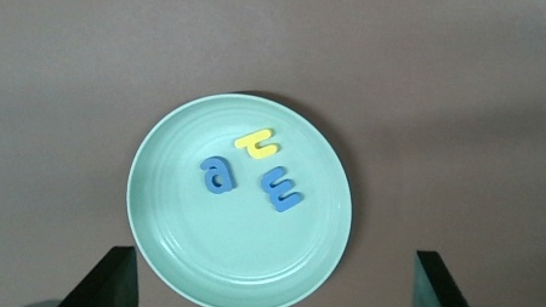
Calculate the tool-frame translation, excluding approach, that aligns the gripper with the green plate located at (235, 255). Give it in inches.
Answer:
Move the gripper 2 in left and 4 in down.
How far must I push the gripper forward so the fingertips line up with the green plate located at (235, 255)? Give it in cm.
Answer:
I'd say 26 cm.
